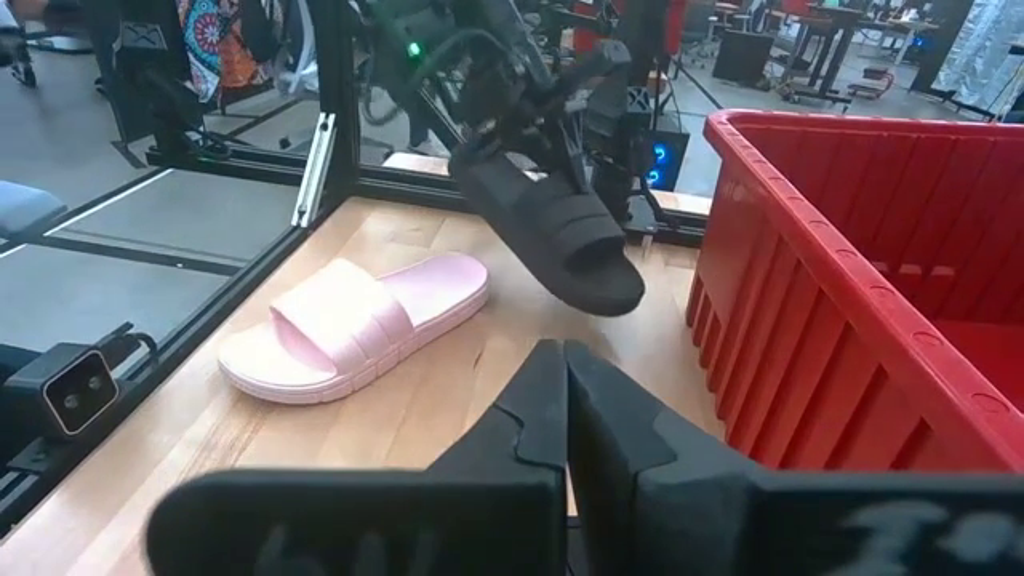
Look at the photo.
true width of the pink slide at (354, 320): 0.106 meters
distant one of the bin at (855, 311), the pink slide at (354, 320): The pink slide
real distance the pink slide at (354, 320) to the bin at (855, 311): 0.334 meters
